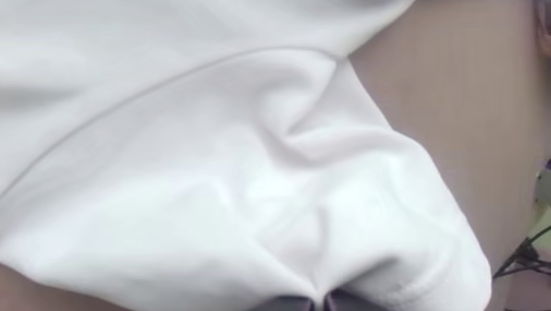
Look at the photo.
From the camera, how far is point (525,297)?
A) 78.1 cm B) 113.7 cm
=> A)
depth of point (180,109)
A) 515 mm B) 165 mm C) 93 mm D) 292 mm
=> B)
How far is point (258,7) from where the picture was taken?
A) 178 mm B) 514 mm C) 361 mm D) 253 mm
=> A)
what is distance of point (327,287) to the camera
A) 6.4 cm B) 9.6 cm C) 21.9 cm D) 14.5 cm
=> B)
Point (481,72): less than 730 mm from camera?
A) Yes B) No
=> A)
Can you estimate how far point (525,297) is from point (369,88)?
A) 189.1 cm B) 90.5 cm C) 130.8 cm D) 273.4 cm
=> B)
